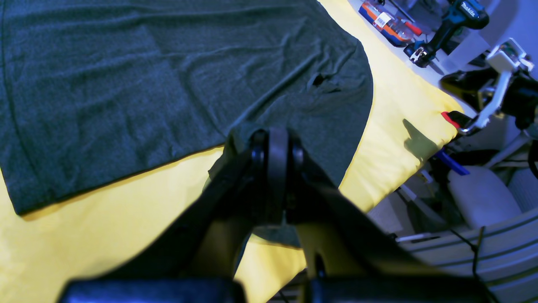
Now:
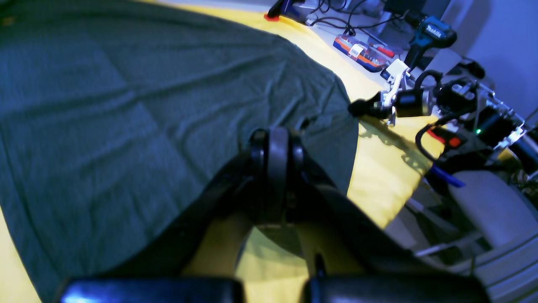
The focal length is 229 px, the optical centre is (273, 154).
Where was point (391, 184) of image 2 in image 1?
[397, 156]
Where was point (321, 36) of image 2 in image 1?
[349, 0]
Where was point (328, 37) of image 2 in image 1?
[355, 2]
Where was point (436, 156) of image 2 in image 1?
[446, 140]
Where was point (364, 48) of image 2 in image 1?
[392, 18]
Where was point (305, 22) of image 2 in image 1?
out of view
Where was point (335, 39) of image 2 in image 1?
[362, 4]
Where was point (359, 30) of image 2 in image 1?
[388, 2]
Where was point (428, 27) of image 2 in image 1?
[463, 4]
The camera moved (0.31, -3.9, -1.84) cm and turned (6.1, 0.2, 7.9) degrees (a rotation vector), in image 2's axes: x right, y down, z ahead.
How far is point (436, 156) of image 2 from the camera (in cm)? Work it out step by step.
Match in image 1: (446, 140)
Lens distortion: small
With the camera's turn undone = (446, 140) rotated by (-6.1, -0.2, -7.9) degrees = (442, 141)
Parallax in y = 141 - 156 = -15 px
Pixels from centre = 141 - 154 = -13 px
Depth = (focal length · move down - pixels from centre · move ahead) / parallax = (229 · (-3.9) - (-13) · (-1.84)) / (-15) = (-893.1 - 23.92) / (-15) = -917.02 / (-15) = 61.1 cm
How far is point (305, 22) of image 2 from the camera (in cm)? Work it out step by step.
Match in image 1: out of view, so can't triangulate
Estimated depth ≈ 98.8 cm
